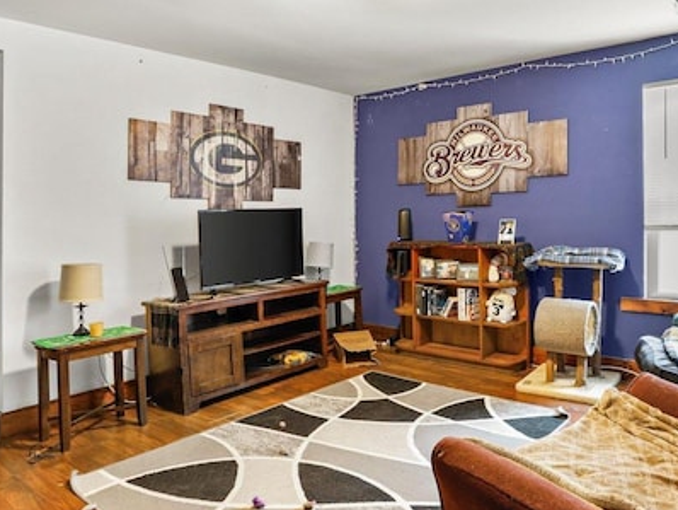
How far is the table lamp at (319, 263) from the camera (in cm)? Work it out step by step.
Opposite edges: (319, 241), (319, 279)
Physical span ≈ 33.1 cm
Span in the image = 279 - 241 = 38 px
Focal length ≈ 560 px
Distance from the camera = focal length · physical span / span in the image = 560 · 33.1 / 38 = 487.8 cm
